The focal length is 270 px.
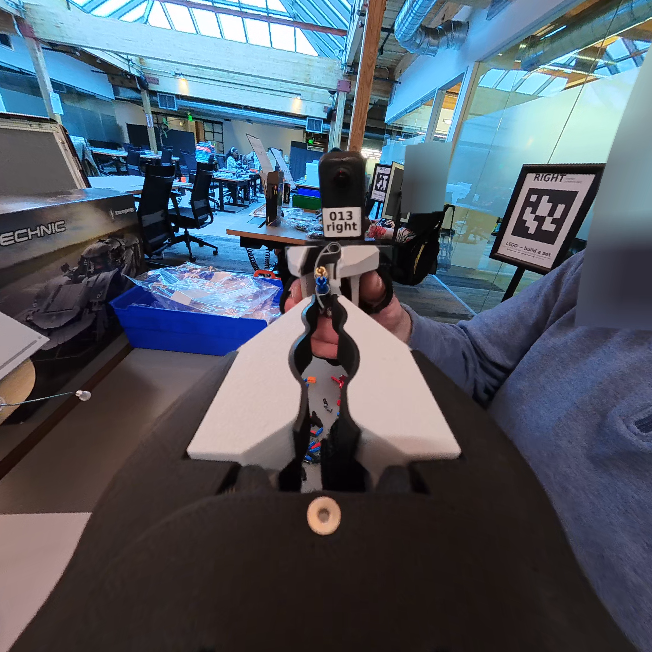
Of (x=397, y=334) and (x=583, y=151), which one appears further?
(x=583, y=151)

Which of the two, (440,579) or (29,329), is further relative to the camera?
(29,329)

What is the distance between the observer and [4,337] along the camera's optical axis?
0.246 meters

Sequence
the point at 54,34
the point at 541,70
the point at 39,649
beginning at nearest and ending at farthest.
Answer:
the point at 39,649 < the point at 541,70 < the point at 54,34

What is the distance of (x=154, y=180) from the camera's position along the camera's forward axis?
1.955 meters

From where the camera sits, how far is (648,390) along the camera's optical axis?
23.7cm

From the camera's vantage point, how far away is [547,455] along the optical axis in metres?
0.292

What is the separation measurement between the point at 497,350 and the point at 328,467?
0.283m

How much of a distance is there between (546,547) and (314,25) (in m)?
6.965

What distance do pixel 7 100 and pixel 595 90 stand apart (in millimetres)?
8603

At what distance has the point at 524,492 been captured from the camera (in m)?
0.056

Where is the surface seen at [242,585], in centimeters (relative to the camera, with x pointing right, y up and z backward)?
(-1.3, -3.9, -4.1)

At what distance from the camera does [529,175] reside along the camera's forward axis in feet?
2.919

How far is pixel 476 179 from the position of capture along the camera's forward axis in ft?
10.220

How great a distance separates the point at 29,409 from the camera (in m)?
0.382

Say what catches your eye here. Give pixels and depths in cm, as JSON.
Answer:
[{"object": "dark lego box", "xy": [63, 254], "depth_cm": 41.6}, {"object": "blue sleeve", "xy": [469, 348], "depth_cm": 39.4}, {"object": "blue pin", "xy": [320, 284], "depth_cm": 13.5}, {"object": "blue bin", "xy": [190, 330], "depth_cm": 51.6}]

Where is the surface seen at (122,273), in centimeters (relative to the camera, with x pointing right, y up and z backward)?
(-41.7, 10.8, -56.2)

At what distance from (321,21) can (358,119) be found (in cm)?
343.2
